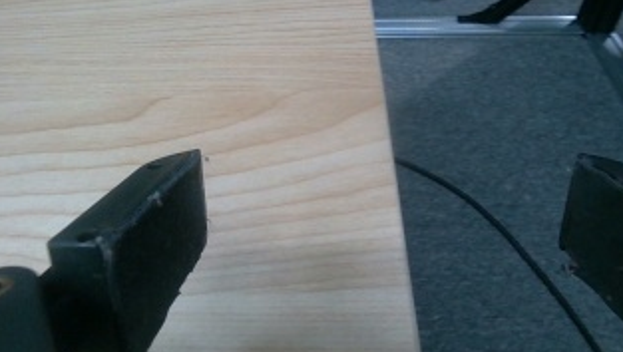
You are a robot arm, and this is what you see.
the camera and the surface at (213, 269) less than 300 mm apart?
yes

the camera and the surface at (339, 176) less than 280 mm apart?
yes

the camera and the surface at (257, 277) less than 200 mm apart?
yes

